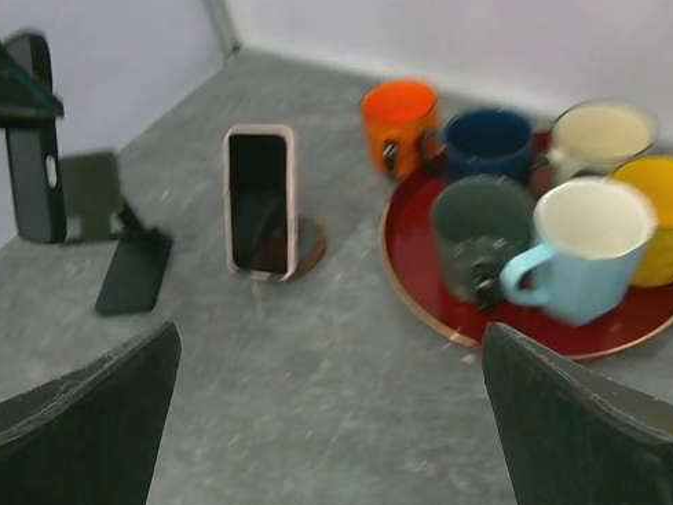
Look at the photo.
| real distance pixel [240, 44] to pixel [567, 339] | 78.3cm |
| pixel [2, 407] distance from pixel [131, 325] | 51.7cm |
| farther item, pixel [75, 110] vs pixel [4, 74] | pixel [75, 110] |
